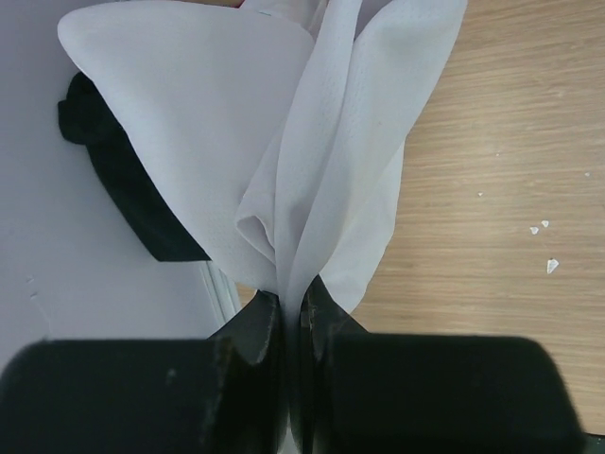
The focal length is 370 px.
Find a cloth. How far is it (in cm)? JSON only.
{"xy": [87, 122], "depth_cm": 33.1}
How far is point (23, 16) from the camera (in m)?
0.305
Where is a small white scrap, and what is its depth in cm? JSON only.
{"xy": [551, 265], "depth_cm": 34.6}
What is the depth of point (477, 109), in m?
0.306
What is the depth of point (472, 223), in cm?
35.0
